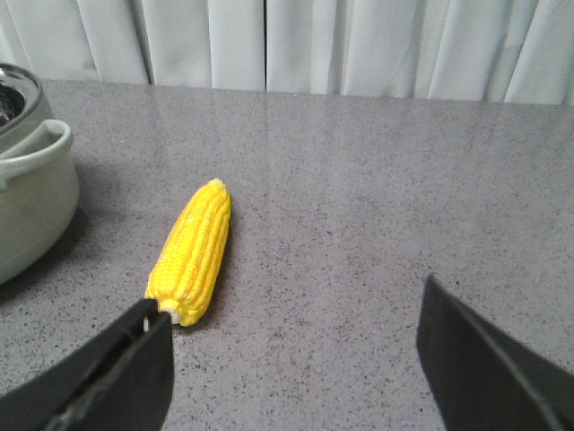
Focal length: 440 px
Query: If you compare how far the lid and the corn are from the gripper's fingertips, which one is farther?
Result: the lid
Query: To bring the pot at column 39, row 179 over to the lid, does the robot need to move it down or up in the image?
Result: up
Query: In the photo, is the pot at column 39, row 179 right or left of the corn?
Result: left
